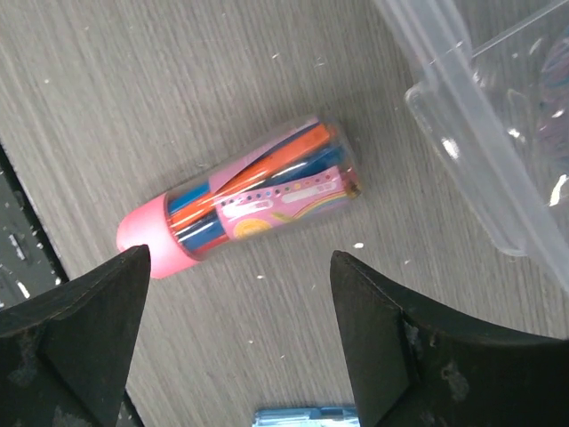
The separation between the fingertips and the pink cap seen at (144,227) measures 69 mm.
